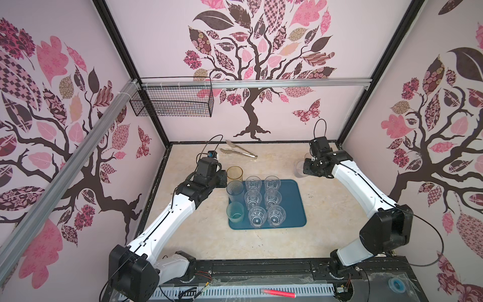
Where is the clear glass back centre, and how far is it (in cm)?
(276, 215), 89.8 cm
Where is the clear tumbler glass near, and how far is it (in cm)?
(271, 197), 94.5 cm
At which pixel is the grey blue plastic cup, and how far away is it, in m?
(235, 189), 0.921 m
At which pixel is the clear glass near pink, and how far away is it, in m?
(253, 183), 1.011 m
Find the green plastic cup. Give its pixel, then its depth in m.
(235, 210), 0.868 m
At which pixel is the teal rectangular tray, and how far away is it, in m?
(272, 203), 0.940 m
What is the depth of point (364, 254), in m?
0.536
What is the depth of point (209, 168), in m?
0.598
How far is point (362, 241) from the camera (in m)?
0.500
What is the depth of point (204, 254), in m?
0.807
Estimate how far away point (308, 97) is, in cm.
103.9
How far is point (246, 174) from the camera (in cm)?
108.1
